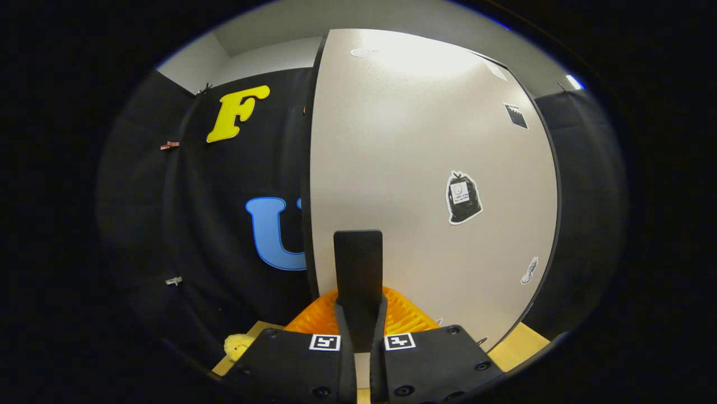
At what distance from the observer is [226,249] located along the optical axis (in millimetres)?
548

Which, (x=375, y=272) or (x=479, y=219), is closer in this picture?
(x=375, y=272)

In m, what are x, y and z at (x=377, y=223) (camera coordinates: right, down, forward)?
(0.014, 0.014, 0.167)

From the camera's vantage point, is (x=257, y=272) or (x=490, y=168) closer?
(x=490, y=168)

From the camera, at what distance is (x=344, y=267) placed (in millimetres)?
125

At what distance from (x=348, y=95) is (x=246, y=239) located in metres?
0.642

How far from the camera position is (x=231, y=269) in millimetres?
551

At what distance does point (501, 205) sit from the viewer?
174mm

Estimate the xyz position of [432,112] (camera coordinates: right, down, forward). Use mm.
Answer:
(78, -123, 166)

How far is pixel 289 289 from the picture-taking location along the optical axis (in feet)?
1.950

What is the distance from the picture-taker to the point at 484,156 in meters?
0.171

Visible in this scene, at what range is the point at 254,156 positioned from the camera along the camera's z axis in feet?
1.919

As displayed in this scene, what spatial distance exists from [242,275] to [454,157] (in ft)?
2.549

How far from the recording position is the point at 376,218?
167 mm

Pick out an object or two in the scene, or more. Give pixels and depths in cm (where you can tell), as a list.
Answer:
- pale shoe cabinet door (426, 186): 16.9 cm
- yellow plush toy (238, 345)

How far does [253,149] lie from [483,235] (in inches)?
29.63

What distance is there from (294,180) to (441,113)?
0.557 meters

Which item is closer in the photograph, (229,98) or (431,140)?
(431,140)
